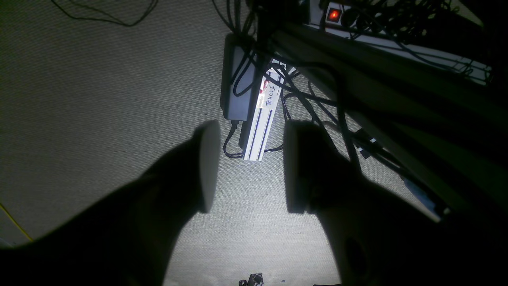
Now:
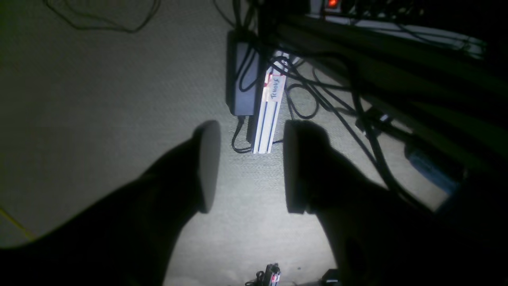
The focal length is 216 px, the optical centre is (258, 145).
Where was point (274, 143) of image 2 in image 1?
[266, 151]
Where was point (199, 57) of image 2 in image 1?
[195, 57]
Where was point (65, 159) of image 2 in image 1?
[51, 148]
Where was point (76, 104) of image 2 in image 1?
[67, 94]
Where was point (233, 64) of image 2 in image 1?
[229, 68]
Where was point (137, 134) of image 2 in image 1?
[126, 129]
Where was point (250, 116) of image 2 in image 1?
[243, 122]
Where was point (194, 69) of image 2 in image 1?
[190, 69]
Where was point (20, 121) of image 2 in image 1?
[8, 106]
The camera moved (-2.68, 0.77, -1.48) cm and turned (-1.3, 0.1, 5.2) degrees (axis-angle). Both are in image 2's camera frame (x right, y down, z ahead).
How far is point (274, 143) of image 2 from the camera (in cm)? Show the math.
Match in image 1: (266, 151)
Lens distortion: small
Corrected for the turn = (266, 151) rotated by (1.3, -0.1, -5.2) degrees = (266, 145)
Disparity in x = 266 − 274 = -8 px, too small to triangulate
Estimated depth ≈ 74.9 cm
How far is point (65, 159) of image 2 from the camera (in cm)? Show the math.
Match in image 1: (51, 148)
Lens distortion: small
Corrected for the turn = (51, 148) rotated by (1.3, -0.1, -5.2) degrees = (51, 162)
Disparity in x = 51 − 65 = -14 px
Pixels from centre = 51 − 258 = -207 px
Depth = (focal length × move right − pixels from centre × move ahead) ÷ disparity = (216 × (-2.68) − (-207) × (-1.48)) ÷ (-14) = (-578.88 − 306.36) ÷ (-14) = -885.24 ÷ (-14) = 63.2 cm
